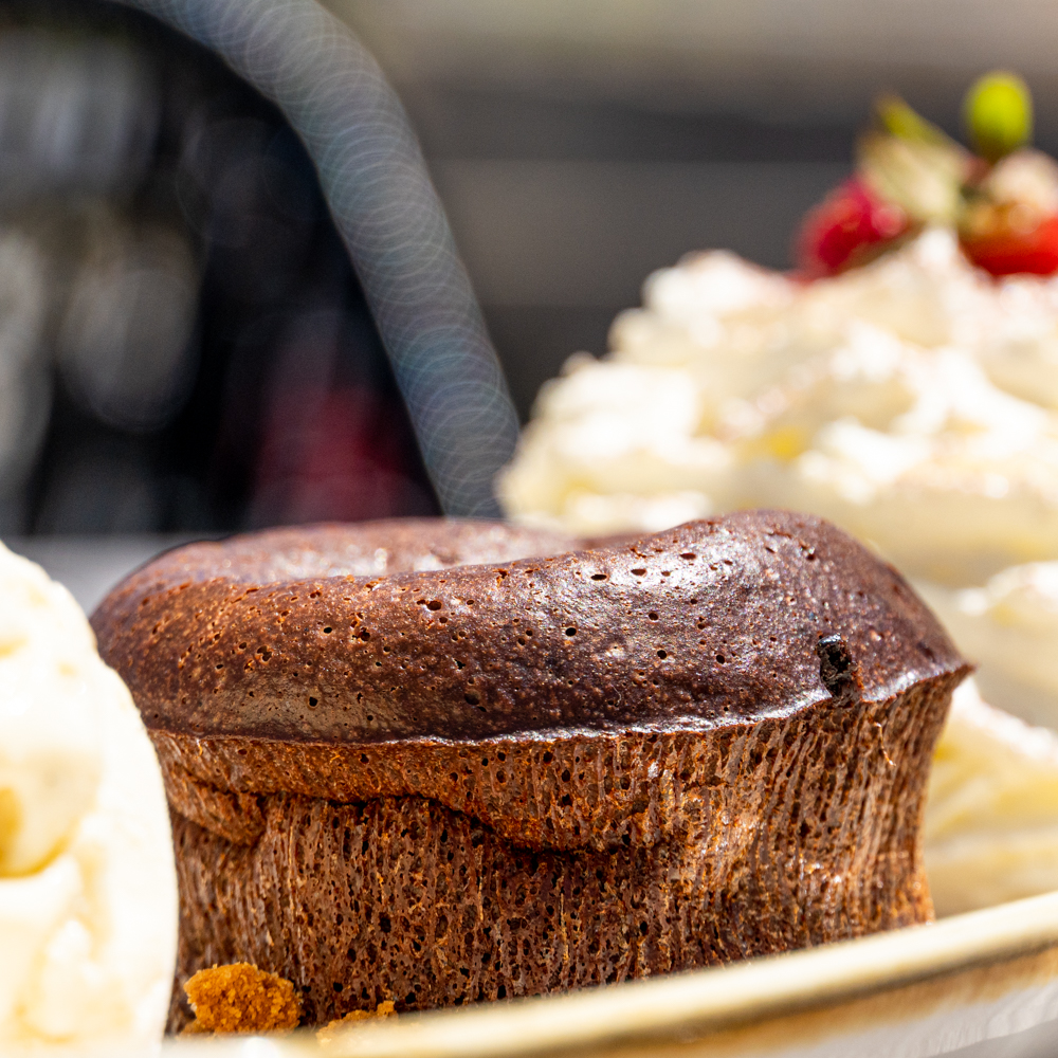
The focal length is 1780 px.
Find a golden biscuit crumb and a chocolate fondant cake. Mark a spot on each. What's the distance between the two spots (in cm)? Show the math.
Golden biscuit crumb: at (241, 1001), depth ~ 15.2 cm
Chocolate fondant cake: at (531, 753), depth ~ 14.4 cm
Difference in the image plane ~ 3.3 cm
Depth difference = 15.2 - 14.4 = 0.8 cm
Total distance = sqrt(difference in the image plane**2 + depth difference**2) = sqrt(3.3**2 + 0.8**2) = 3.4 cm
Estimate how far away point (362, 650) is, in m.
0.146
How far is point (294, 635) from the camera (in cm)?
14.9
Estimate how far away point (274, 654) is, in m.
0.149
